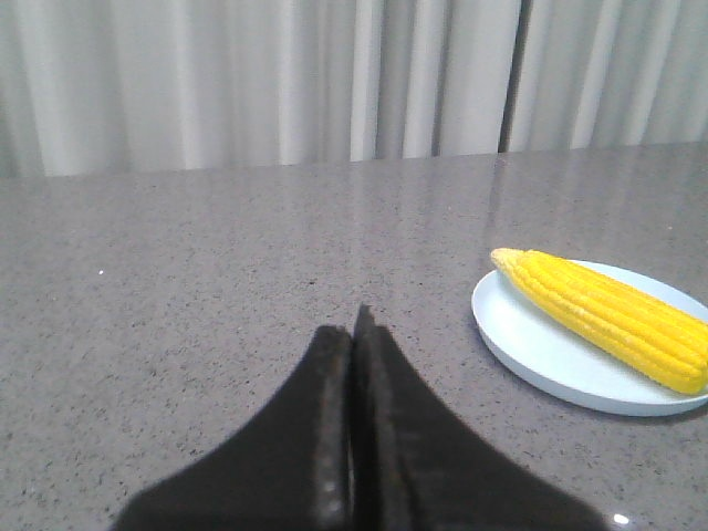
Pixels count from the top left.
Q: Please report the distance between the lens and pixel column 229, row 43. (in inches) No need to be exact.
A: approximately 28 inches
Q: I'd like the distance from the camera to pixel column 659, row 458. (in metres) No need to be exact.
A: approximately 0.31 metres
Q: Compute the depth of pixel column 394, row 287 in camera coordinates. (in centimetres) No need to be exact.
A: approximately 48 centimetres
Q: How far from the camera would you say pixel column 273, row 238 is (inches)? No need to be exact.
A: approximately 22 inches
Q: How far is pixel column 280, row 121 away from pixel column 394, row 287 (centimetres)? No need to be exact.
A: approximately 40 centimetres
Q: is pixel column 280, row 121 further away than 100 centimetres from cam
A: no
